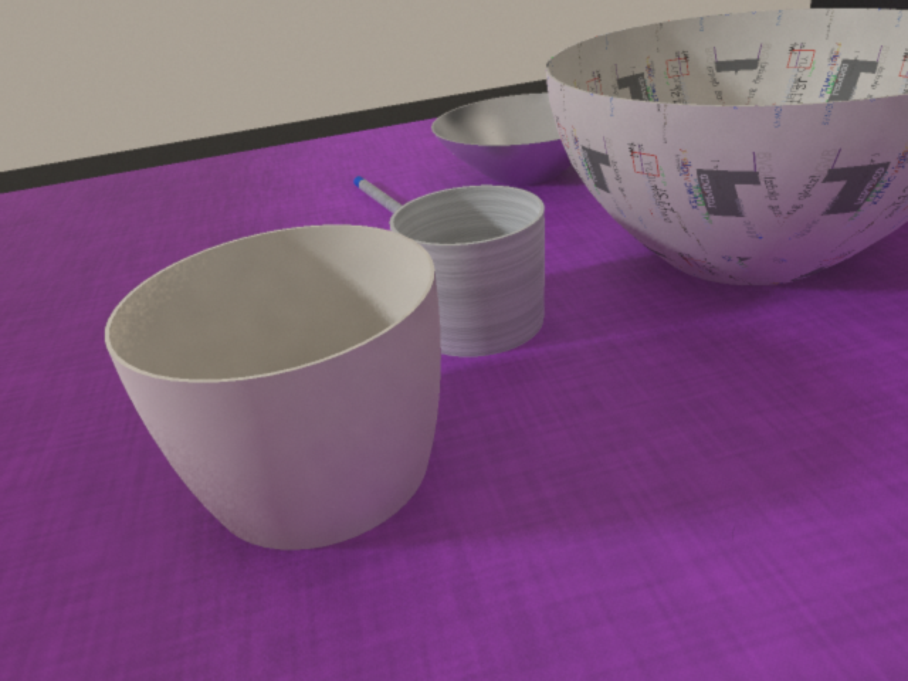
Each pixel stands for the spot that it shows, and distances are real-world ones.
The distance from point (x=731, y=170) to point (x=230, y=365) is 23.3 centimetres.
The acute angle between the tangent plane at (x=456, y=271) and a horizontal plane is 88°.
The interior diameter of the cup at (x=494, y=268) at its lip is 7.4 centimetres.
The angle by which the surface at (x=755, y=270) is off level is 45°.
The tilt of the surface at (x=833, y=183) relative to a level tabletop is 70°.
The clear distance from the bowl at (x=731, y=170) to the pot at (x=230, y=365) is 11.5 centimetres.
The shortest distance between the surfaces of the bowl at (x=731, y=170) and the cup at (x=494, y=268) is 2.9 centimetres.
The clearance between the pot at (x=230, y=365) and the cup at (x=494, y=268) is 3.4 centimetres.
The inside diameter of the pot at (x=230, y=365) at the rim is 11.4 centimetres.
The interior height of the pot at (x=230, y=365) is 8.2 centimetres.
